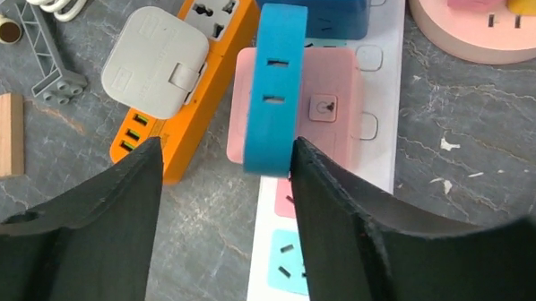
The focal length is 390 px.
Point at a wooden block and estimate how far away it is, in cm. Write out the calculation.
Pixel: (6, 137)
Endpoints: (7, 93), (7, 176)
Size in the image = 176 - 93 = 83 px
True size: about 7.5 cm
Depth = focal length * true size / size in the image = 390 * 7.5 / 83 = 35.2 cm
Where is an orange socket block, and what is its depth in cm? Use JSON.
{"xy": [180, 131], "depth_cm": 26.8}
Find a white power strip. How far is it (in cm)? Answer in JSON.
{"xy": [378, 47], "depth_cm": 23.4}
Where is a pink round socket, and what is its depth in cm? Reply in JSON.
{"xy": [497, 37], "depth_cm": 21.5}
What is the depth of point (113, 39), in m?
0.341
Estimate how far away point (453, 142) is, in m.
0.239
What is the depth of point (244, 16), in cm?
26.9
